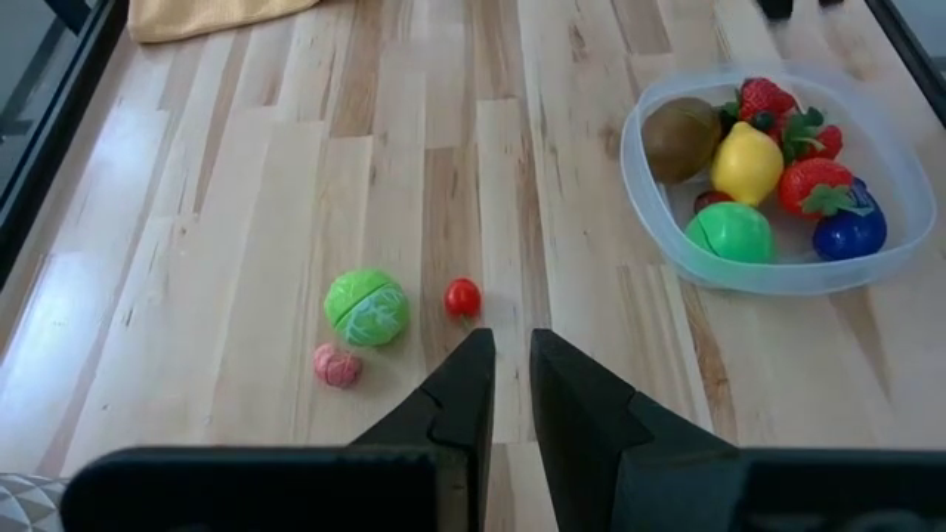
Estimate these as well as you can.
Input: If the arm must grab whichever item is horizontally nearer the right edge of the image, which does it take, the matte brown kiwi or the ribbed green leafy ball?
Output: the matte brown kiwi
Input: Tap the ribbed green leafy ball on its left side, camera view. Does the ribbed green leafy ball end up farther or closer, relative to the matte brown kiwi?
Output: closer
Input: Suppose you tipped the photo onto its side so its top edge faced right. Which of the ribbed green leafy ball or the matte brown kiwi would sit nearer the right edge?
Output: the matte brown kiwi
